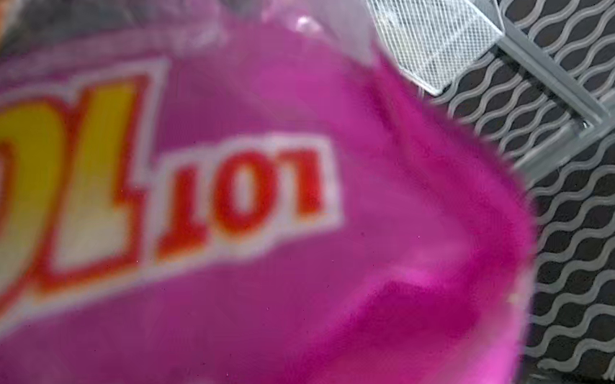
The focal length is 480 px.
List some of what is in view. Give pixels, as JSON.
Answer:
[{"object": "packet", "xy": [140, 322]}]

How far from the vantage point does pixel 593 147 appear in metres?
0.927

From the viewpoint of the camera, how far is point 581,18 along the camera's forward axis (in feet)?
2.506

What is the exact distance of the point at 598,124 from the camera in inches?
35.81

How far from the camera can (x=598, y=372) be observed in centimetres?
80.9

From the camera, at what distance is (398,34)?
55.3 cm

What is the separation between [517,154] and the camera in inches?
38.76
